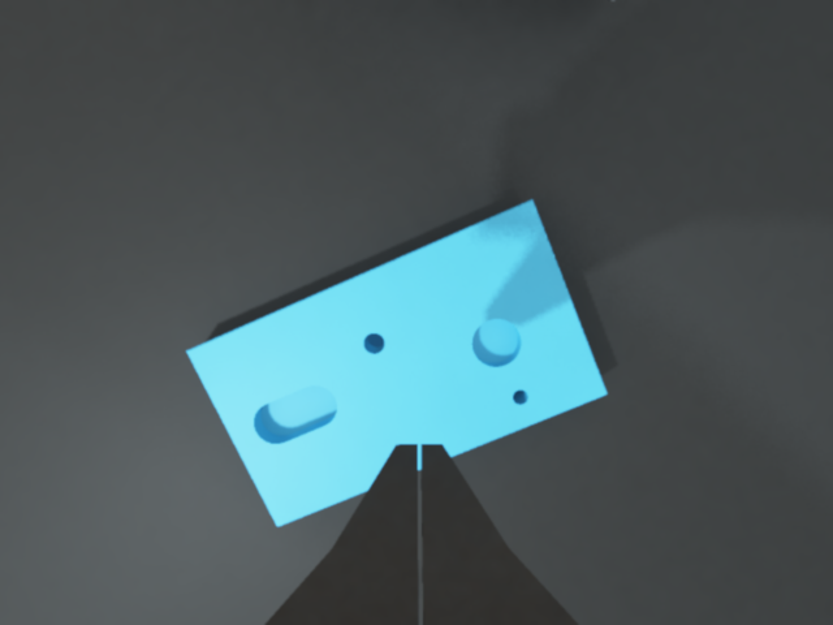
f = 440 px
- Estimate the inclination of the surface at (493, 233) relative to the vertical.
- 90 degrees
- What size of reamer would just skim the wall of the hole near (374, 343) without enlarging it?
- 0.8 cm
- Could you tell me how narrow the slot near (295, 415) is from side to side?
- 1.6 cm
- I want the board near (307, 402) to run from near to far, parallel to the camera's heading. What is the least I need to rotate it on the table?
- 63 degrees
